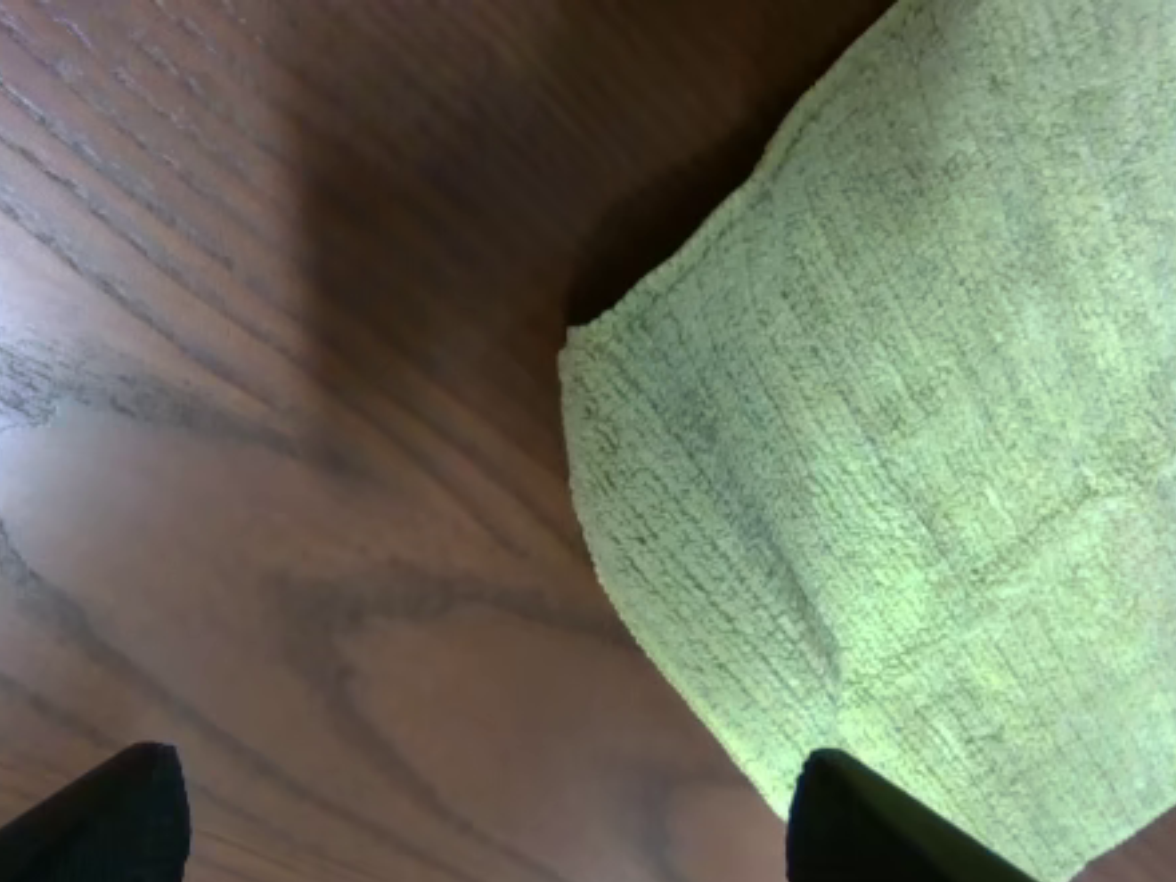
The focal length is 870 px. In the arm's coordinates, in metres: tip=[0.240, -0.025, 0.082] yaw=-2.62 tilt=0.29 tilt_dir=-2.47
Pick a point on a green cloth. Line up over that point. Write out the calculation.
Green cloth: at (944, 402)
Spot straight below the gripper: (342, 465)
Offset right in the picture ~ 0.148 m
Offset up in the picture ~ 0.003 m
Picture right, in the arm's axes = (cos(yaw), sin(yaw)) = (cos(-2.62), sin(-2.62)) = (-0.867, -0.498)
Picture up, in the arm's axes = (-sin(yaw), cos(yaw)) = (0.498, -0.867)
Move = offset right * picture right + offset up * picture up = 0.148 * (-0.867, -0.498) + 0.003 * (0.498, -0.867) = (-0.127, -0.076) m
Goal = tip + move = (0.240, -0.025) + (-0.127, -0.076) = (0.113, -0.101) m
Length of the move = sqrt((-0.127)**2 + (-0.076)**2) = 0.148 m
Already lined up (within 0.02 m)? 0.148 >= 0.02, so no
